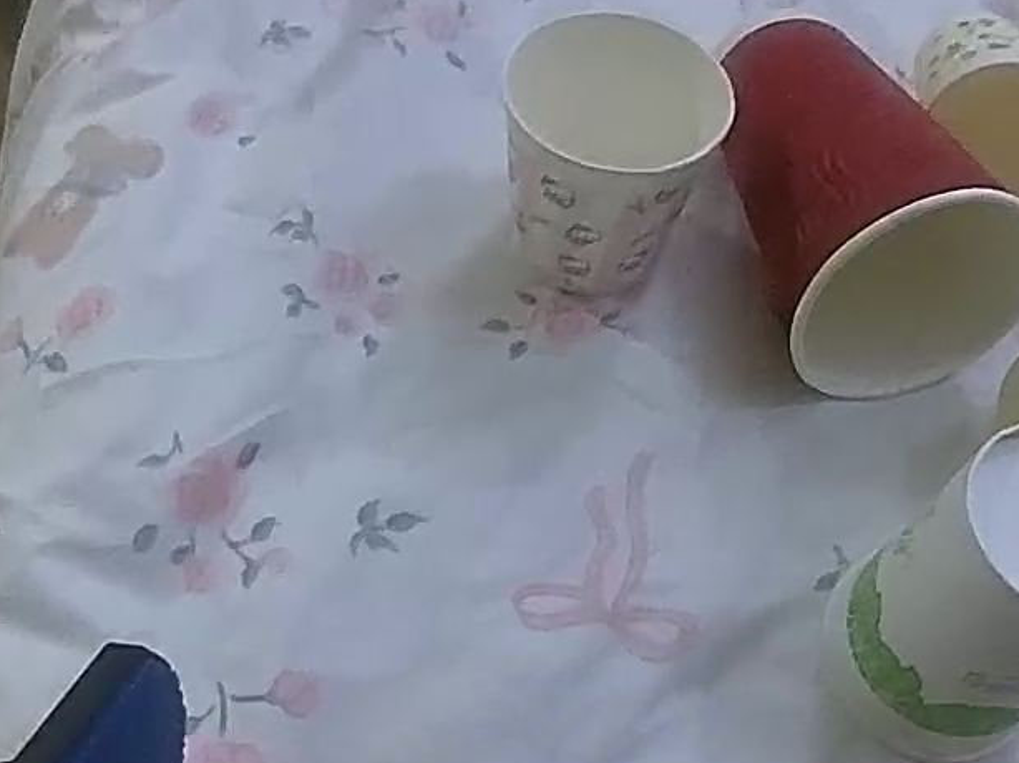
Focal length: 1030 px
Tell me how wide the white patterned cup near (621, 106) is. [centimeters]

6.0cm

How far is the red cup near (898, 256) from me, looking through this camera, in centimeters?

28.7cm

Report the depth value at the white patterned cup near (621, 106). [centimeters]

29.5cm

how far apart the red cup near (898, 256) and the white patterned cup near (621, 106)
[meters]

0.092m

